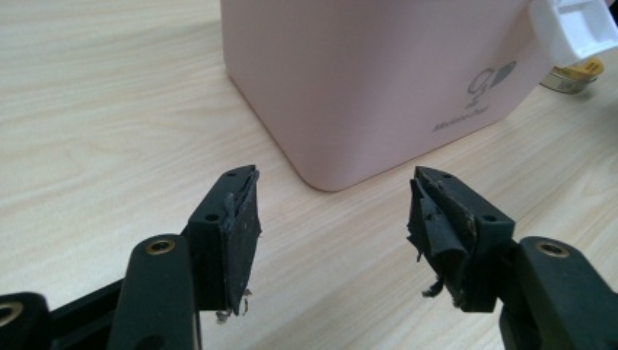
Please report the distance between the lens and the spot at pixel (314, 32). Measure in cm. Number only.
12.9
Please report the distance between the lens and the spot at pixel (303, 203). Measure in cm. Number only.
18.3
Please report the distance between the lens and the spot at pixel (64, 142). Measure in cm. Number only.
18.3
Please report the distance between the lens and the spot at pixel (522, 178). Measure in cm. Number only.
22.5
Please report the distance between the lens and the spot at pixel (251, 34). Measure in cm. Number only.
18.0
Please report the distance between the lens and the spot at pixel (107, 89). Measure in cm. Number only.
21.4
